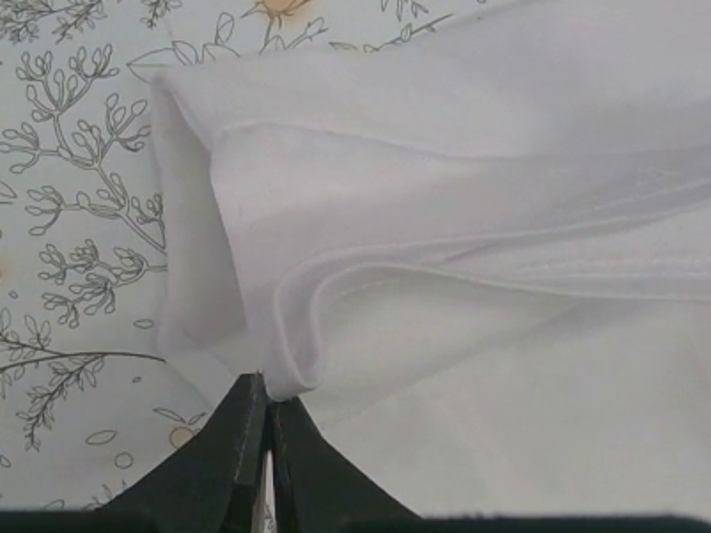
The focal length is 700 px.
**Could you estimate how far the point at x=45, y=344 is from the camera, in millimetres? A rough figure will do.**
~232 mm

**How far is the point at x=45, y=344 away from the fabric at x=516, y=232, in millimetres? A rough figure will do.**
~161 mm

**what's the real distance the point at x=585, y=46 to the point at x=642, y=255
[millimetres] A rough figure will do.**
~68 mm

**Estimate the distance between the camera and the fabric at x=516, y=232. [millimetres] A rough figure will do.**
~211 mm

